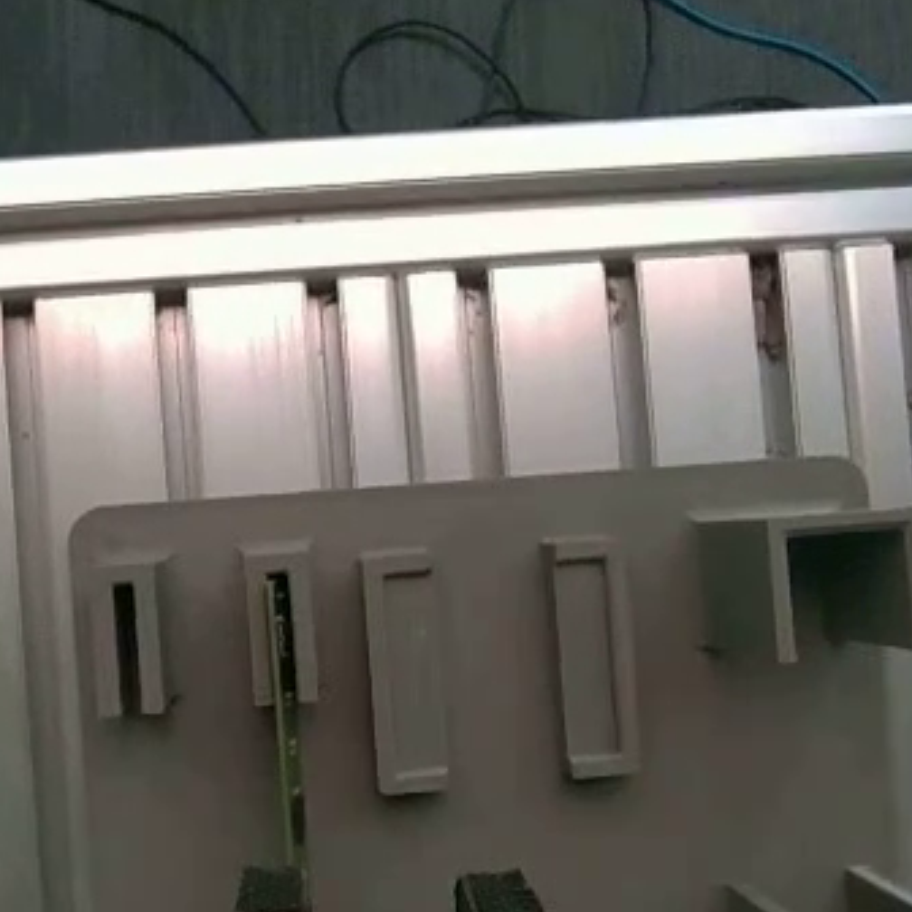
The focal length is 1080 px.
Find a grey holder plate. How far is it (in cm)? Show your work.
Position in the image: (584, 685)
Edge pixels: (90, 835), (886, 778)
Span in the image = sqrt((886 - 90)^2 + (835 - 778)^2) = 798 px
True span ≈ 20.5 cm
Depth = focal length * true span / span in the image = 1080 * 20.5 / 798 = 27.7 cm
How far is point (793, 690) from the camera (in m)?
0.277
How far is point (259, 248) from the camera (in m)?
0.282
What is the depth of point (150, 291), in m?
0.283
